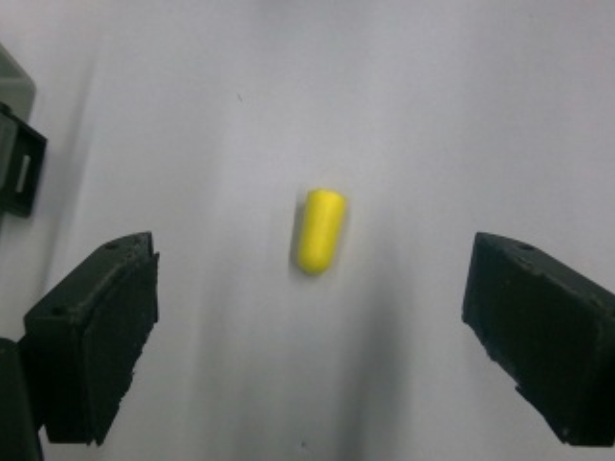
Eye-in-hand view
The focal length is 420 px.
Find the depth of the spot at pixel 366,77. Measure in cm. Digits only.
15.3
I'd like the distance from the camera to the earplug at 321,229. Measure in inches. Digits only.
4.9
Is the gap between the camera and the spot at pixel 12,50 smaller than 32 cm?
Yes.
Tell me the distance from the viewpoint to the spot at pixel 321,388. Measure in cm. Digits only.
12.4
